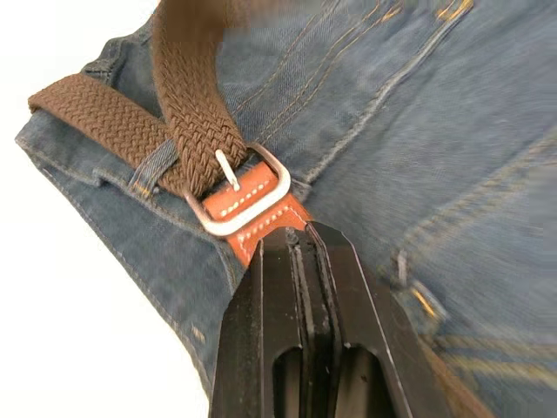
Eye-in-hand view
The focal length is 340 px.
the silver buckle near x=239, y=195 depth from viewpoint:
131 millimetres
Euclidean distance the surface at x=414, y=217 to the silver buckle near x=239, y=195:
67 millimetres
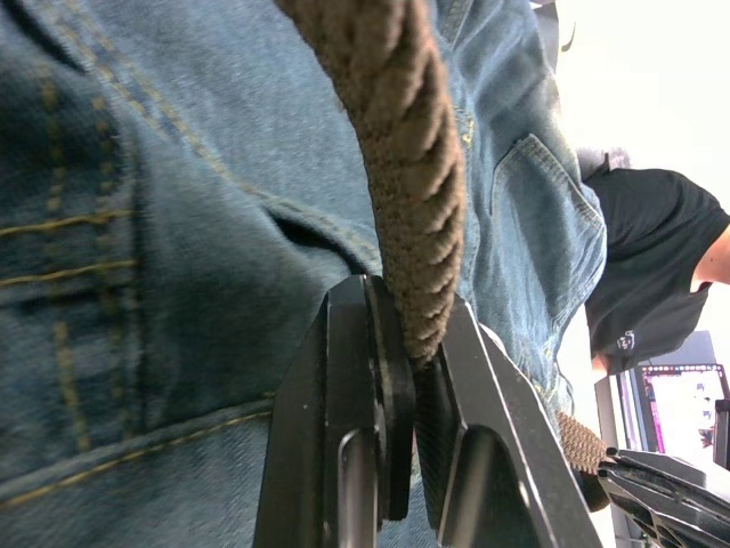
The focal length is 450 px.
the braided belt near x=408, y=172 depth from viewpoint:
56 millimetres
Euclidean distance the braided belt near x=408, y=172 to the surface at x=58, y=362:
66 millimetres
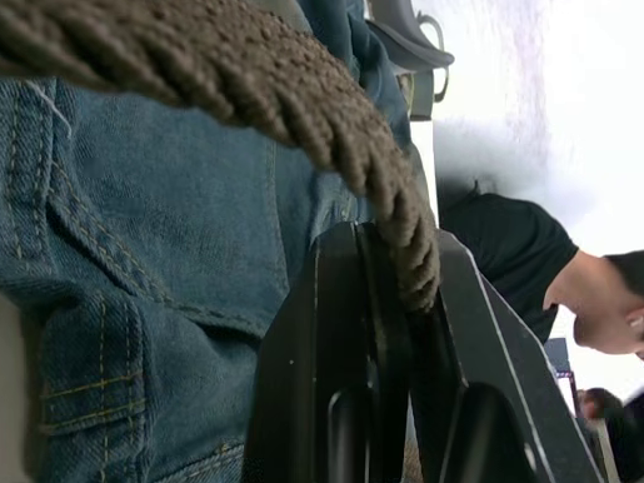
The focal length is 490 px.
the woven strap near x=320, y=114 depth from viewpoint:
59 millimetres
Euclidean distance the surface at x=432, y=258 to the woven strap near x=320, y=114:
23 millimetres
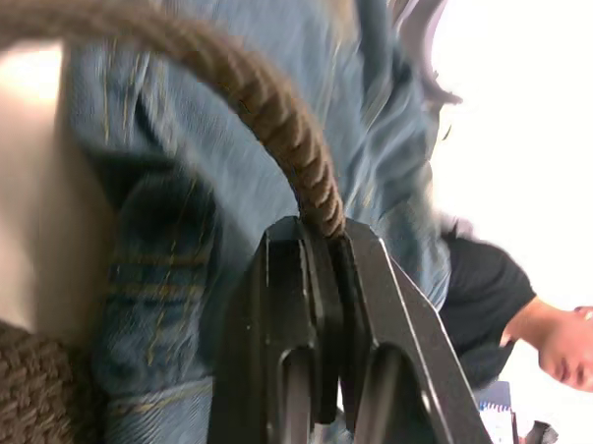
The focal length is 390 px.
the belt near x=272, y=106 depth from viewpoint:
61 millimetres
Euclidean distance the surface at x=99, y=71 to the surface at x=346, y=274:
74 millimetres
